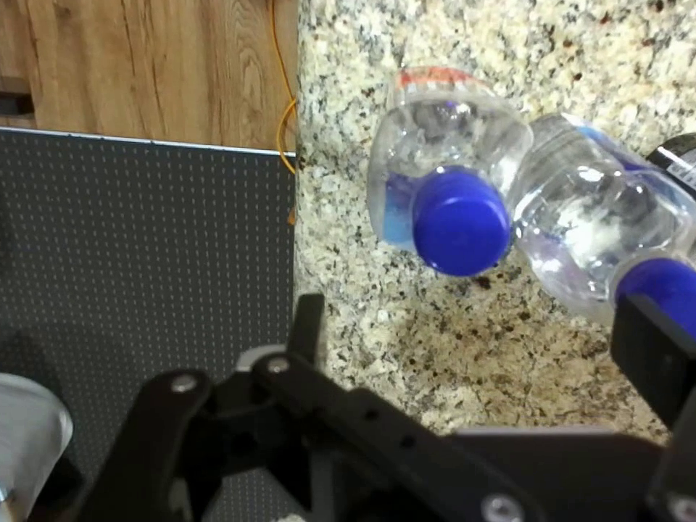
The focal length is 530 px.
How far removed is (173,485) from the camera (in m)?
0.084

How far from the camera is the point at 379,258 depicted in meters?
0.368

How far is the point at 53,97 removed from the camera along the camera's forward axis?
3.984 ft

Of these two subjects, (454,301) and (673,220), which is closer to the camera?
(673,220)

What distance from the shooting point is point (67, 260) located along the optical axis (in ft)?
4.569

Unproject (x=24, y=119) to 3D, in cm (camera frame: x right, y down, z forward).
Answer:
(-73.2, -32.0, 124.5)

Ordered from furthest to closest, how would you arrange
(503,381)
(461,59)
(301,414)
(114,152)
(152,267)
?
(152,267), (114,152), (503,381), (461,59), (301,414)

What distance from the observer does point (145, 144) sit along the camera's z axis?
1238mm

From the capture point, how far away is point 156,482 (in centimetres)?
8.3

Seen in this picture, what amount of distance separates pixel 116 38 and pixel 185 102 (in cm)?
18.1

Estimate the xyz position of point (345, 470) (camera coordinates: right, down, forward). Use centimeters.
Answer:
(0.0, 3.8, 9.7)

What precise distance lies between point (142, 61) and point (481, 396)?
1.068 metres

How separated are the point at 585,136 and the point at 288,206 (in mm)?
1057

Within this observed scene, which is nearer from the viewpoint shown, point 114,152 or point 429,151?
point 429,151

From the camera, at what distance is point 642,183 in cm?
19.9

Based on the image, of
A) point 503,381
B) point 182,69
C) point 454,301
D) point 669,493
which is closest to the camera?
point 669,493

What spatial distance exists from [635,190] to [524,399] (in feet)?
0.837

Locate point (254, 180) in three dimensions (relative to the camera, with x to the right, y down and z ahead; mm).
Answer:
(-218, -187, 1251)

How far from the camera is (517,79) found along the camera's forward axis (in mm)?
308

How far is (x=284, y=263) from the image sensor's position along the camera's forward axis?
1.340 metres

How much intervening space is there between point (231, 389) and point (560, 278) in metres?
0.149

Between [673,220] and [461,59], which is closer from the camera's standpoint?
[673,220]

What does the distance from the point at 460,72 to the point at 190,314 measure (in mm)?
1251
